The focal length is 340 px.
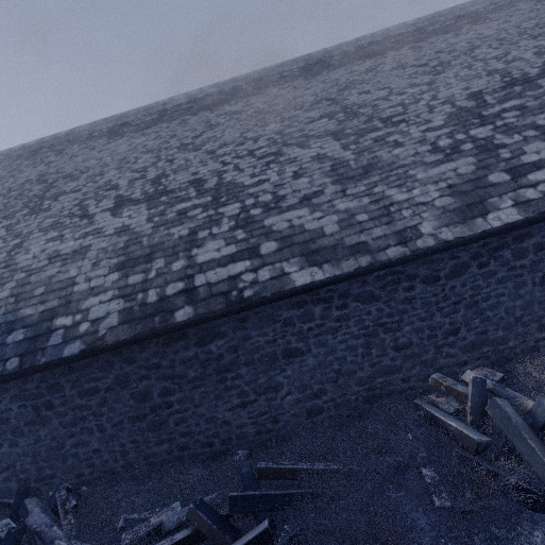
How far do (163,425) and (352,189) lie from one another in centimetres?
586

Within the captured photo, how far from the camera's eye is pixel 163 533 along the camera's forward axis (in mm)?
4731

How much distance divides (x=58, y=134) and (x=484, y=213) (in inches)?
512

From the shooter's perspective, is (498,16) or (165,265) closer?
(165,265)

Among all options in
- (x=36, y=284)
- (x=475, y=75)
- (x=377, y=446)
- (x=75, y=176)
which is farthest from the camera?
(x=75, y=176)

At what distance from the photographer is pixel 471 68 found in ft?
29.2

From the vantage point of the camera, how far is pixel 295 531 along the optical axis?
13.7 ft

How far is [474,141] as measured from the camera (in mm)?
7026

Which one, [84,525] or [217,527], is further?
[84,525]

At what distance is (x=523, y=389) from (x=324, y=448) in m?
3.33

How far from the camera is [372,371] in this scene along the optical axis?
6.17m

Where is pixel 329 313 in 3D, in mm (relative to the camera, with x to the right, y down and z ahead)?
(1013, 727, 6017)

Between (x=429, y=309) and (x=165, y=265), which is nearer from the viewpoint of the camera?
(x=429, y=309)

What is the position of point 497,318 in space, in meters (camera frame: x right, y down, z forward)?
(4.01, 0.81, 6.03)

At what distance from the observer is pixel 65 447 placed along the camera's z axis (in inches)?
251

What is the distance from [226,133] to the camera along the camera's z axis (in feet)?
31.7

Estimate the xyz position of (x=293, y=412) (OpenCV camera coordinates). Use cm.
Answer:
(39, 257, 628)

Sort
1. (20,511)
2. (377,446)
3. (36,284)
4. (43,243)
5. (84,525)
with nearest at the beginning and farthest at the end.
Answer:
(377,446), (84,525), (20,511), (36,284), (43,243)

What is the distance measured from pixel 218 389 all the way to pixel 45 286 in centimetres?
427

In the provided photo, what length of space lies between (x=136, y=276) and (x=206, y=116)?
6.41 m

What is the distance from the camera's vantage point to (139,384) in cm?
620

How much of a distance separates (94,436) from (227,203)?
5246mm

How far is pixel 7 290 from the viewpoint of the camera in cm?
729
